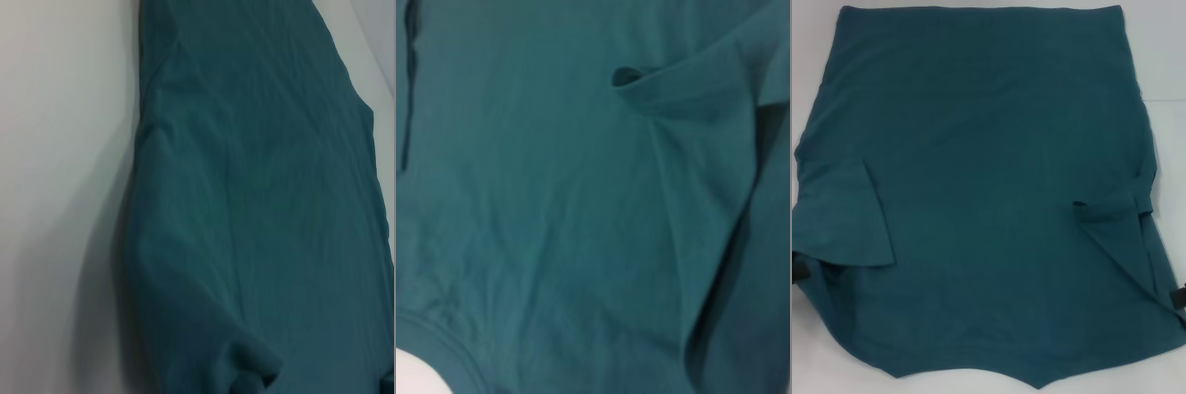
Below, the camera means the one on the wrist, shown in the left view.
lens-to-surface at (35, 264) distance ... 6.8 inches.
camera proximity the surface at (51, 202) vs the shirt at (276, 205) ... The surface at (51, 202).
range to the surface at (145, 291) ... 8.1 inches.
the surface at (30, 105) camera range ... 7.5 inches.
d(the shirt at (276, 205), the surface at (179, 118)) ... 5.3 inches.
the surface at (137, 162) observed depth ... 9.4 inches.
